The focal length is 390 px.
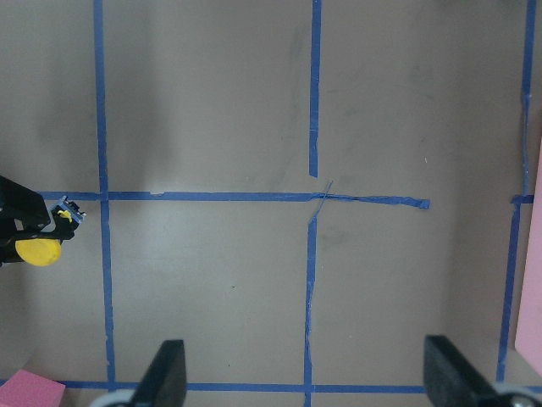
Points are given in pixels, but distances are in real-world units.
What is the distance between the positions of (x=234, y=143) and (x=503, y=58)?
1.027 ft

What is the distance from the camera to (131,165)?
0.452 m

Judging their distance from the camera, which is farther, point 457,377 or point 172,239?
point 172,239

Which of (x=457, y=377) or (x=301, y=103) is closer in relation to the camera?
(x=457, y=377)

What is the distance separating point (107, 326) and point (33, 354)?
0.102 meters

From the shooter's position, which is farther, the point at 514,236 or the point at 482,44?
the point at 514,236

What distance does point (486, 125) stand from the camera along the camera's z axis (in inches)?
17.43

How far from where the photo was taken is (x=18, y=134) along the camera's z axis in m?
0.448

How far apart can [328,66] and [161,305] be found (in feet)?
1.114

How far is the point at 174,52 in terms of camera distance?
43.5 centimetres

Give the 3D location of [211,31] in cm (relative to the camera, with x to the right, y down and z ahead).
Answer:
(-6.7, -19.0, 43.2)

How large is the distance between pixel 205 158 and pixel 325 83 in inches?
6.26

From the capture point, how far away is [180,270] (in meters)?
0.469

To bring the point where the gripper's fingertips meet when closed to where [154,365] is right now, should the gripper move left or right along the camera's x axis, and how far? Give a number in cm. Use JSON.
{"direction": "left", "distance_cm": 4.9}

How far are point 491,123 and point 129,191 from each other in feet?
1.380

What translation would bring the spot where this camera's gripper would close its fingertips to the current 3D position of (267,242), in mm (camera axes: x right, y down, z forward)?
(-18, -13, 303)

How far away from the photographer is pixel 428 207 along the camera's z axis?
45.6cm

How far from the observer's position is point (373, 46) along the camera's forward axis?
1.418ft

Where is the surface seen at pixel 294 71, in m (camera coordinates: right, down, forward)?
(0.025, -0.148, 0.437)

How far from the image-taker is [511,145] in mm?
445

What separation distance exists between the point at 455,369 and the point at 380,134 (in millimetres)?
356

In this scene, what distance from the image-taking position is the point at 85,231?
46.2cm

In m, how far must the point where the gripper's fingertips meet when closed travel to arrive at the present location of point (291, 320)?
0.327

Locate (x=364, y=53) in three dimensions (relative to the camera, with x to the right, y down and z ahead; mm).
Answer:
(102, -166, 433)

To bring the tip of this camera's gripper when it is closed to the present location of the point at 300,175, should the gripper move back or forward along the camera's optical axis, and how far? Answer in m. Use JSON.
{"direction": "forward", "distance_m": 0.292}
